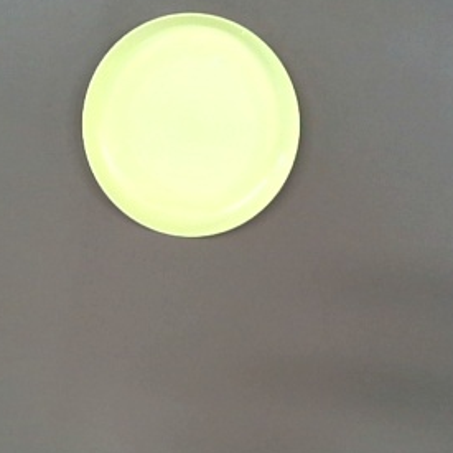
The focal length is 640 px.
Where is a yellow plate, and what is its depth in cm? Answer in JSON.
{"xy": [190, 116], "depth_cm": 55.1}
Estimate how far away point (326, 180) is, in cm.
56.7
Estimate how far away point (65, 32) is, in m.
0.534
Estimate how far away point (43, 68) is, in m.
0.544
